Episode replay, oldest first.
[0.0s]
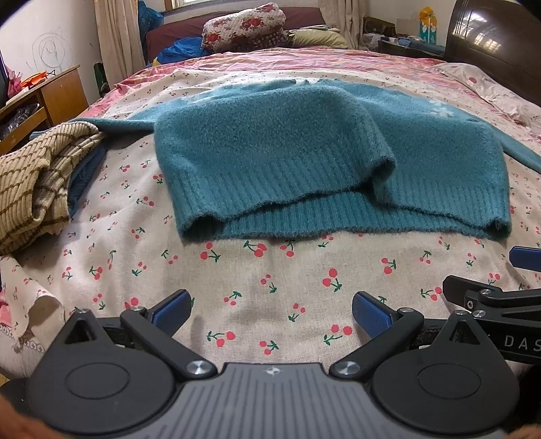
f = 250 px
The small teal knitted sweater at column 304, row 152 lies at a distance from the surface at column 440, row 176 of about 0.152 meters.
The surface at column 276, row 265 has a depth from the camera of 0.189 meters.
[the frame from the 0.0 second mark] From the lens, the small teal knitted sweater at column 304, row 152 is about 0.239 meters away.
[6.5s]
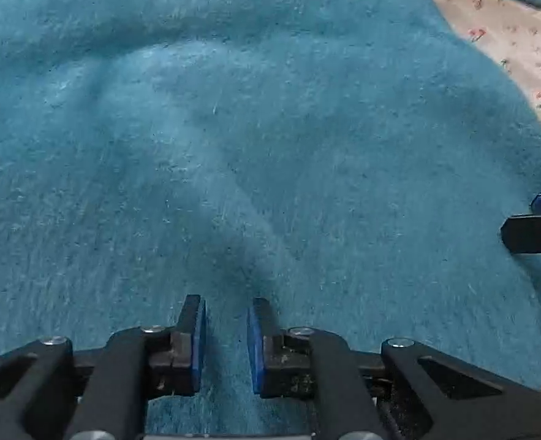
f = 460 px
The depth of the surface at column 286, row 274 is 0.181 meters.
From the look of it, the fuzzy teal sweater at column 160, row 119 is 0.206 meters from the camera.
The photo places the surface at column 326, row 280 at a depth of 0.185 meters.
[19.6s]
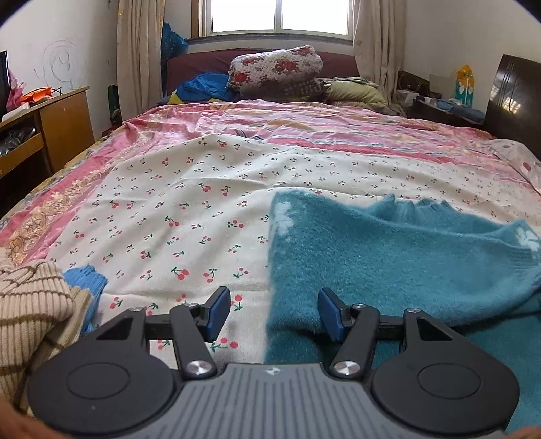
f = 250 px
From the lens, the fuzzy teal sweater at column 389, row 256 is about 0.208 meters away.
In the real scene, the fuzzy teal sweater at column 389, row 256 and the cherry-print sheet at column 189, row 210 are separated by 0.236 meters, point to point.
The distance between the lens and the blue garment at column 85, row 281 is 0.199 meters.
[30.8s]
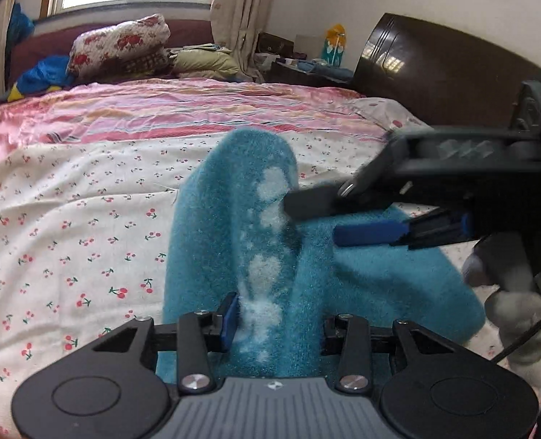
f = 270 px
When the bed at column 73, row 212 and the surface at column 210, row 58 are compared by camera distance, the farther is the surface at column 210, row 58.
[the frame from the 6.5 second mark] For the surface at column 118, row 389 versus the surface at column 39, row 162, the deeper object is the surface at column 39, row 162.
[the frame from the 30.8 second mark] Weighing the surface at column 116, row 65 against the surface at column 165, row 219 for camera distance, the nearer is the surface at column 165, row 219.
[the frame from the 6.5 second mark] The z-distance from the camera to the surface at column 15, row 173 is 0.178 meters.
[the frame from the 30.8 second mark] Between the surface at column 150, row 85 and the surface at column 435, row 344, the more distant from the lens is the surface at column 150, row 85.
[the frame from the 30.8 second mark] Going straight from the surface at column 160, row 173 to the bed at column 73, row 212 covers 0.150 meters.
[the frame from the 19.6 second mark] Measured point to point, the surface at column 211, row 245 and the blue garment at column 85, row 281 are 0.142 meters apart.
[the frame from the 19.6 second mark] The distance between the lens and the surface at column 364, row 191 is 0.373 meters.
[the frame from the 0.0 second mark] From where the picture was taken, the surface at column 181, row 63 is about 0.950 meters away.
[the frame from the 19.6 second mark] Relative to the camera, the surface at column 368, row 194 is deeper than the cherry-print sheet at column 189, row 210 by 0.064 meters.
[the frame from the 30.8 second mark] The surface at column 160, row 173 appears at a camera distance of 0.382 meters.
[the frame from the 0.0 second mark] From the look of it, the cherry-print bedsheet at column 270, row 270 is 0.186 meters from the camera.
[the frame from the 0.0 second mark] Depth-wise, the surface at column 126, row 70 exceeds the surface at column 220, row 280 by 1.423 meters.
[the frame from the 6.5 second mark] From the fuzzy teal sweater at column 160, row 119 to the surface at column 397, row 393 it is 0.165 meters.
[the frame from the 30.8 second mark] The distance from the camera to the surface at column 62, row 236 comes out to 0.238 meters.
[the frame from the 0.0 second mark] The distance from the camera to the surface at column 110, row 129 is 0.308 meters.
